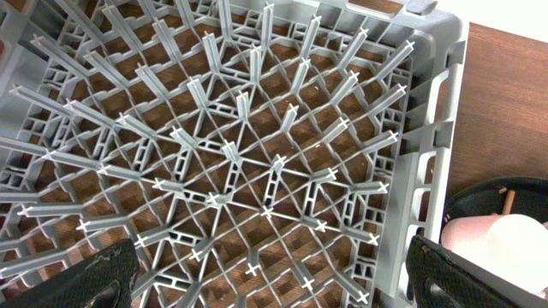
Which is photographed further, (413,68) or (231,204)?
(413,68)

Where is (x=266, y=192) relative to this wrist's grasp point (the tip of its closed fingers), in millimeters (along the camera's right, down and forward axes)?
(-9, 13, 250)

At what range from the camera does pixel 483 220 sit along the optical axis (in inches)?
11.84

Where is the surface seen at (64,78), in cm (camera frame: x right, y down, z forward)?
(-26.9, -9.8, 35.3)

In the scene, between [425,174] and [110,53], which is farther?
[110,53]

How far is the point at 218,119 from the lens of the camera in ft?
1.186

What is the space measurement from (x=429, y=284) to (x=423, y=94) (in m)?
0.330

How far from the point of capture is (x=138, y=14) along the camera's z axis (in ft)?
1.247

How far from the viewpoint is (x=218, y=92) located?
1.204 ft

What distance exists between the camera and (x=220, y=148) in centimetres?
35.4

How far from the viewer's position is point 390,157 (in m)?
0.364

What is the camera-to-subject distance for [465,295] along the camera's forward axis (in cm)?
6.7

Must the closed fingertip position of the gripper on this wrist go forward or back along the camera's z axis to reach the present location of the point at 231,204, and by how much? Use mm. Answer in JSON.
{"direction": "forward", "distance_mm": 248}

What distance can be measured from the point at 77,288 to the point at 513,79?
55.5cm

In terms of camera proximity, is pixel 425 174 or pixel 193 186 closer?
pixel 425 174

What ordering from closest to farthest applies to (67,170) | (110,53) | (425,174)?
(425,174), (67,170), (110,53)

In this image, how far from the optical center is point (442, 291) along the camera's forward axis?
7.8cm

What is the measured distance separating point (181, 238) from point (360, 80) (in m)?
0.312

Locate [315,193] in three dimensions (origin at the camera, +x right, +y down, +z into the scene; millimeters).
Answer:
(51, 49, 349)

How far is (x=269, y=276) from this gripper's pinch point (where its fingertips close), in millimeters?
266

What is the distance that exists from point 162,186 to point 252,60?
170 millimetres

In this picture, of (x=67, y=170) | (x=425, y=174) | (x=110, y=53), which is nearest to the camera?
(x=425, y=174)

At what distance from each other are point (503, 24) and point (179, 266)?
0.572m

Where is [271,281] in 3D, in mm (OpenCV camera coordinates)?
(-4, 151, 331)

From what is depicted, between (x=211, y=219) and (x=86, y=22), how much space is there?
0.925 ft

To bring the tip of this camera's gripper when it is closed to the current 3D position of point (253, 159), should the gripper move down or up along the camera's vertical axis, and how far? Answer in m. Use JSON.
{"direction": "up", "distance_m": 0.027}

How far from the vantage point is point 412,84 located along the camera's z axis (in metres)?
0.386
